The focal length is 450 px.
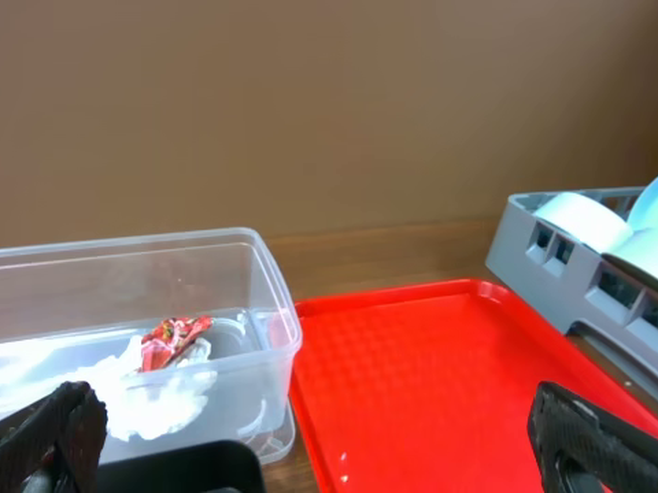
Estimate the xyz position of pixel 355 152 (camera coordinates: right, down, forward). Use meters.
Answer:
(0.038, -0.134, 0.640)

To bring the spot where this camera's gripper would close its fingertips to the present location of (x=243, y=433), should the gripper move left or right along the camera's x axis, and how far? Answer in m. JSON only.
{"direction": "left", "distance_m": 0.063}

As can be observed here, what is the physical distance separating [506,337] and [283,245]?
31.5 centimetres

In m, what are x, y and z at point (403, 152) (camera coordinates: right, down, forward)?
(0.110, -0.140, 0.666)

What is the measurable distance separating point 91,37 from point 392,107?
379 mm

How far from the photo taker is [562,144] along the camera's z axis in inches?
30.24

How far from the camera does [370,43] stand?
57.1 centimetres

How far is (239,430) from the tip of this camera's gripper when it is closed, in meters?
0.273

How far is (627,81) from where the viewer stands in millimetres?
749

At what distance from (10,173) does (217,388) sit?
0.397 metres

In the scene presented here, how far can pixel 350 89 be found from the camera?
0.592m

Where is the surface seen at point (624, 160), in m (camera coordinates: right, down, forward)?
(0.552, -0.160, 0.841)

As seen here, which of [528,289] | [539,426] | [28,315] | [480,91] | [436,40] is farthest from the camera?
[480,91]

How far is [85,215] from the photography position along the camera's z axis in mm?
549

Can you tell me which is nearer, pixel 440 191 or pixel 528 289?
pixel 528 289

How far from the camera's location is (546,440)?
0.090 metres

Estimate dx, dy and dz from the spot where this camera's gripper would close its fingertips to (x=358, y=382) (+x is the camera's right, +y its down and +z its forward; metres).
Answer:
(0.031, 0.093, 0.318)

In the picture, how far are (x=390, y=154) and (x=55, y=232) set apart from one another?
1.519ft

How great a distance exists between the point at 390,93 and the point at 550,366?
0.394 meters

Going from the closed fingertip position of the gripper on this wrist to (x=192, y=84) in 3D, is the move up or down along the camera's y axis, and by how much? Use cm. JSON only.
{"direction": "up", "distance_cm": 22.6}

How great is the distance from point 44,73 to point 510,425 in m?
0.576

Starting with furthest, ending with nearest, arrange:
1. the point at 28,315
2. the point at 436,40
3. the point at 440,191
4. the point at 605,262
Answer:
the point at 440,191, the point at 436,40, the point at 605,262, the point at 28,315

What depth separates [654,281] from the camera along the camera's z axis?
0.399 metres

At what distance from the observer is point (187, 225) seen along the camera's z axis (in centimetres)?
60.3

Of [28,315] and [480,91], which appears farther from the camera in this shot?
[480,91]

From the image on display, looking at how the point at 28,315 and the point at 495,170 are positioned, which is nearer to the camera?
the point at 28,315

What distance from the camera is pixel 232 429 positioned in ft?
1.093
